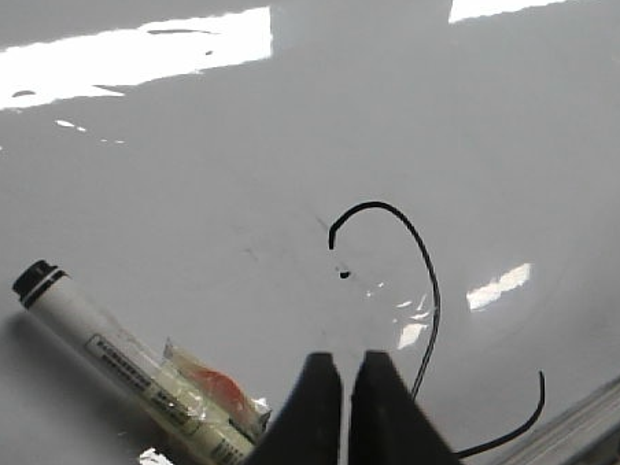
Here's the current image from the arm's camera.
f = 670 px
distance camera pixel <395, 392> Answer: 9.7 centimetres
Which is the more distant of pixel <575, 81> and pixel <309, 51>? Answer: pixel <575, 81>
Camera-to-pixel <225, 335> range? Answer: 26.2 centimetres
If I'm looking through this camera, how far away is pixel <357, 196>? Answer: 30.6 centimetres
Depth comparison between pixel <510, 237> and pixel <255, 120>: which is farther? Answer: pixel <510, 237>
Pixel <575, 81> and pixel <395, 392>: distance? Answer: 35.7 centimetres
